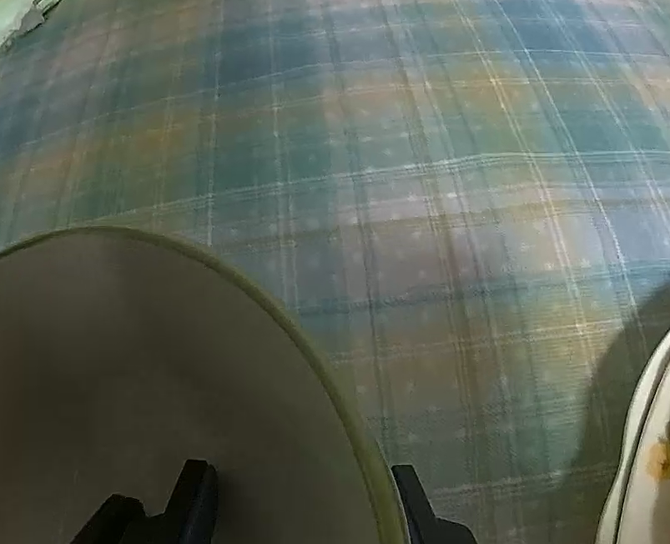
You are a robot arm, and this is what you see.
1. Can you tell if the bowl @ column 65, row 409 is more than 20 centimetres away from the camera? (yes/no)
no
2. which is nearer, point column 612, row 181 or point column 524, row 72
point column 612, row 181
3. How far are the plaid tablecloth @ column 385, row 112 and point column 612, row 181 from each other? Roughly is fine.
about 11 centimetres
